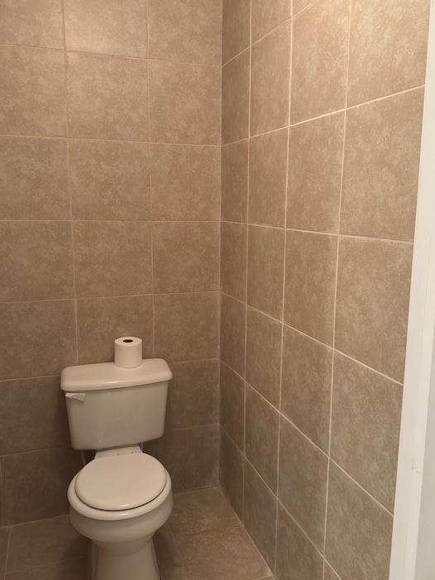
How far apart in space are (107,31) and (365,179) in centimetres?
131

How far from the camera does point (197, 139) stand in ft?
6.82

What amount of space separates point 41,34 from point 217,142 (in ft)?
2.64

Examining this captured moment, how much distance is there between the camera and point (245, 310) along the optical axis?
1965mm

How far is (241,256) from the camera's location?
77.4 inches

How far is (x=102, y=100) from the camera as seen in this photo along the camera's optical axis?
1.93 m

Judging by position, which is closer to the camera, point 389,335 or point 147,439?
point 389,335

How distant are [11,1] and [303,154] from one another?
1.27 m

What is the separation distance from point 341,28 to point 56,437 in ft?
6.26

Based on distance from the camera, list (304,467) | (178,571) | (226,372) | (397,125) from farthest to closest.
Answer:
1. (226,372)
2. (178,571)
3. (304,467)
4. (397,125)

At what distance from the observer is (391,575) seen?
114cm

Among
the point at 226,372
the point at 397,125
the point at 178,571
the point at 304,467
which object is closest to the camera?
the point at 397,125

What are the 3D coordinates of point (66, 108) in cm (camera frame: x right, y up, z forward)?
(-60, 72, 189)

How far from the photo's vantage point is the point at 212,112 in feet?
6.82

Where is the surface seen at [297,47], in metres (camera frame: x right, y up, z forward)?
(0.25, 0.75, 1.45)

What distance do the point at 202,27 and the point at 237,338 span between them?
52.6 inches

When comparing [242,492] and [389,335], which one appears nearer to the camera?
[389,335]

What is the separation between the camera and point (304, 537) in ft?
5.14

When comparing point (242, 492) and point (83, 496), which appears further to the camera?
point (242, 492)

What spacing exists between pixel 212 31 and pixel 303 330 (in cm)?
137

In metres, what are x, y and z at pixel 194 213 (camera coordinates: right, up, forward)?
(-0.10, 0.34, 2.13)

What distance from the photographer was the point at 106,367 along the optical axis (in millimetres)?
2041

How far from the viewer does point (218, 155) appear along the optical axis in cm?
212
